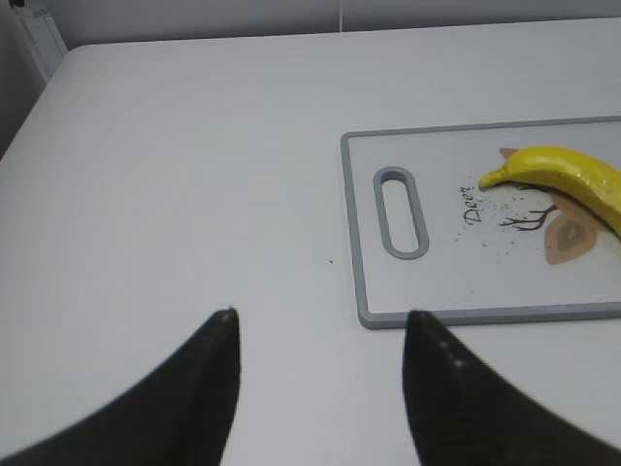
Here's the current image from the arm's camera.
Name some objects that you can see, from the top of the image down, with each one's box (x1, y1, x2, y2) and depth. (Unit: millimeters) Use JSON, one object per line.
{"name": "white cutting board", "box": [342, 118, 621, 328], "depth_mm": 390}
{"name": "yellow banana", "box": [479, 147, 621, 236], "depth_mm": 399}

